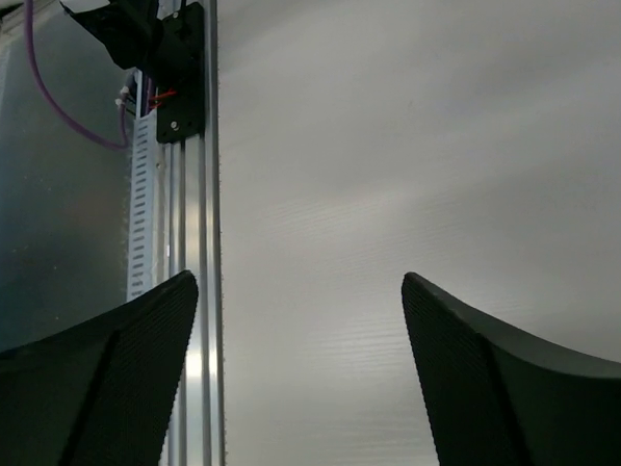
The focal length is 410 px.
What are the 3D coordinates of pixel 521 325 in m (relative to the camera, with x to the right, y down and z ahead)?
(0.154, 0.067, 0.297)

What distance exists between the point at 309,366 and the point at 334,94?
0.268 meters

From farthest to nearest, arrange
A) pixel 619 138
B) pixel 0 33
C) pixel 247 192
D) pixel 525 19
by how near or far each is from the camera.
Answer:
pixel 0 33
pixel 247 192
pixel 525 19
pixel 619 138

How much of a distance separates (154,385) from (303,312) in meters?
0.267

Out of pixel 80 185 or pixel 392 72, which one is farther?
pixel 80 185

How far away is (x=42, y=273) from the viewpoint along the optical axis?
1.823 ft

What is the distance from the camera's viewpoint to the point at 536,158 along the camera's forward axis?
0.320m

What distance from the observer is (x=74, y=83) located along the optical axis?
63.6 centimetres

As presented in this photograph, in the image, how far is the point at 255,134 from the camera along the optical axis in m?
0.450

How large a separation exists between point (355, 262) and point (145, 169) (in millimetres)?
310

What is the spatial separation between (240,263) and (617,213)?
1.047 ft

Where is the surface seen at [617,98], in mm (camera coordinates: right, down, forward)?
(230, -101, 306)

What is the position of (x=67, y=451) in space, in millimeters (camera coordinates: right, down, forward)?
(-44, 39, 72)

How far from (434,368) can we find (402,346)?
22.2cm

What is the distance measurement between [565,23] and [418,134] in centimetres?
14.4

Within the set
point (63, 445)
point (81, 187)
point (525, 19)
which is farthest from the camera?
point (81, 187)

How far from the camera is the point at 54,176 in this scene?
0.598 metres

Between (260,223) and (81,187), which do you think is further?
(81,187)

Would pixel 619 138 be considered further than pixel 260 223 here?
No

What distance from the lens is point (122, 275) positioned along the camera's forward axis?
1.599 feet

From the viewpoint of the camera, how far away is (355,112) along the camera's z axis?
401 mm

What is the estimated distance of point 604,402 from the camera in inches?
2.03

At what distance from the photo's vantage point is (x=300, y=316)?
0.375 meters
